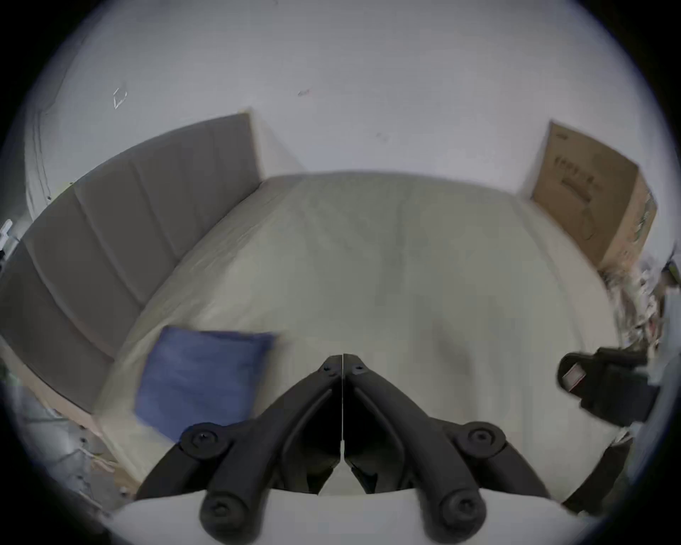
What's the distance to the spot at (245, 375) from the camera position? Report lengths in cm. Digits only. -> 21.9
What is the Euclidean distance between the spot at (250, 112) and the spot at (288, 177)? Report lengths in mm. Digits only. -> 366
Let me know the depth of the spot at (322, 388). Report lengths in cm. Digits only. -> 7.6
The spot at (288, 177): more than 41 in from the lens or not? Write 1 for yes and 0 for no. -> 0
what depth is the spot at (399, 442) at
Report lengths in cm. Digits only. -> 4.7
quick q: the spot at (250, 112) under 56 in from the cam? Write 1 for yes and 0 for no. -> 1
